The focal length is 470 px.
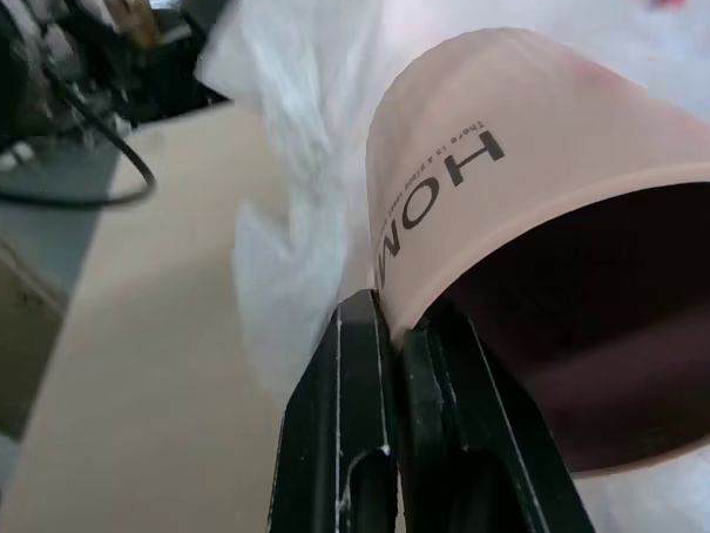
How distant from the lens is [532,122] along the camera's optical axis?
0.255 feet

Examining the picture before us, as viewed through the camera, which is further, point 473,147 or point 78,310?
point 78,310

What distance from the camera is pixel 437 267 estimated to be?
6.8 cm

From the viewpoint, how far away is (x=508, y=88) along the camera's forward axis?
0.09 metres

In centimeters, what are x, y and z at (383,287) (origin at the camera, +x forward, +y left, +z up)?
(8.3, -0.5, -0.4)

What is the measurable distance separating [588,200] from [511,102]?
32 millimetres

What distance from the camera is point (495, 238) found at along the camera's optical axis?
64 millimetres

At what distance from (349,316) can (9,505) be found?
223 mm

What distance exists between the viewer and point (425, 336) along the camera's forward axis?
70mm

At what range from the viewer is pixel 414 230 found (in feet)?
0.26

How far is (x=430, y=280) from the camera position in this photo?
68 mm

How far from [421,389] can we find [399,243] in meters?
0.03

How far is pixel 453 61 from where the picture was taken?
4.46 inches

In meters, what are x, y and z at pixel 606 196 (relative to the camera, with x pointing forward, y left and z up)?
(0.061, -0.033, 0.009)

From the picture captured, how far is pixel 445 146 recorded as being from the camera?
0.286ft

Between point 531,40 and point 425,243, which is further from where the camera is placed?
point 531,40

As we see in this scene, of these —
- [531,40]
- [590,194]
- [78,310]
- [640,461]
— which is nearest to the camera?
[590,194]

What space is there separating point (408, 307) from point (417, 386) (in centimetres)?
1.2

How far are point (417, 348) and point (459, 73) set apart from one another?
69 mm

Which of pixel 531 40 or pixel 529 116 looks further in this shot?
pixel 531 40

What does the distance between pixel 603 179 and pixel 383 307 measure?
0.04 meters

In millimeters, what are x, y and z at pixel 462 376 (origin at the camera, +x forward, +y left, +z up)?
(63, -15, -15)

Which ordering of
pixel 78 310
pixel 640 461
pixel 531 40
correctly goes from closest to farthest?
pixel 640 461
pixel 531 40
pixel 78 310
